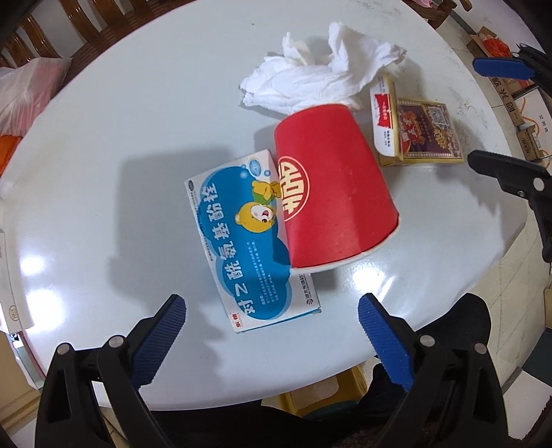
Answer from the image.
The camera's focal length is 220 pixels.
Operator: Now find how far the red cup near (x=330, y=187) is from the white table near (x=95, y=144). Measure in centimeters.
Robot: Best guess: 22.4 cm.
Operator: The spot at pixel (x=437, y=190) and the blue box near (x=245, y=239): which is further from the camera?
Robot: The spot at pixel (x=437, y=190).
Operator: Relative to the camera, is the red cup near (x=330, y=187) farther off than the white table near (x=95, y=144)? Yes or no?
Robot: No.
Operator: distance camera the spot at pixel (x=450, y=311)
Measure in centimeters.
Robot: I'd say 15.4 cm.
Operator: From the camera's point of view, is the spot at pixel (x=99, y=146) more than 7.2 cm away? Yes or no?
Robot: Yes.
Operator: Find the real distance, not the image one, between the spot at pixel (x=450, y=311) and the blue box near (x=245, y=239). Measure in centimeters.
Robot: Best guess: 21.1 cm.
